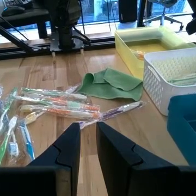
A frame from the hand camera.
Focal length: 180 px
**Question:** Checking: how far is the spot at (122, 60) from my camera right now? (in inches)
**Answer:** The spot at (122, 60) sits about 23.9 inches away.

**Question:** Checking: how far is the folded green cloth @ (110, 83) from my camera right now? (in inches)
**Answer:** The folded green cloth @ (110, 83) sits about 18.9 inches away.

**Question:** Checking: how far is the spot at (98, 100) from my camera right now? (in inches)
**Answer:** The spot at (98, 100) sits about 17.4 inches away.

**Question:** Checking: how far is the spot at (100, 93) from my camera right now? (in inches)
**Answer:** The spot at (100, 93) sits about 18.2 inches away.

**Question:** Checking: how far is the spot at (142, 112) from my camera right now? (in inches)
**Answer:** The spot at (142, 112) sits about 16.1 inches away.

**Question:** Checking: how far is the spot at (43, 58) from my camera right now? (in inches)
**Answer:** The spot at (43, 58) sits about 24.8 inches away.

